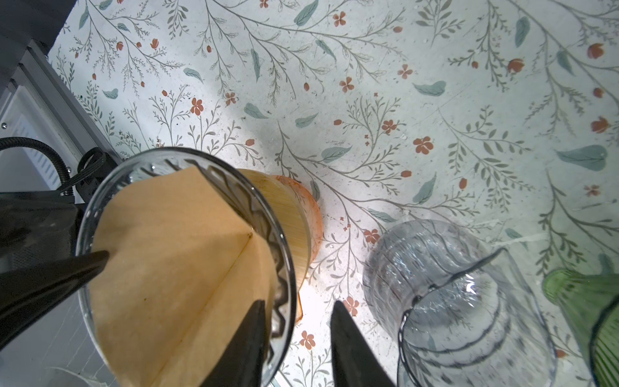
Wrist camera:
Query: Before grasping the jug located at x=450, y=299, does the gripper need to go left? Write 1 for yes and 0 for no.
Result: 0
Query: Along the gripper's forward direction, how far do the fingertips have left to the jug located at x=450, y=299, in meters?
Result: 0.077 meters
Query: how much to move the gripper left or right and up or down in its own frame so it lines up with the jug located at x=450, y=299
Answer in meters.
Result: right 0.147 meters, down 0.094 meters
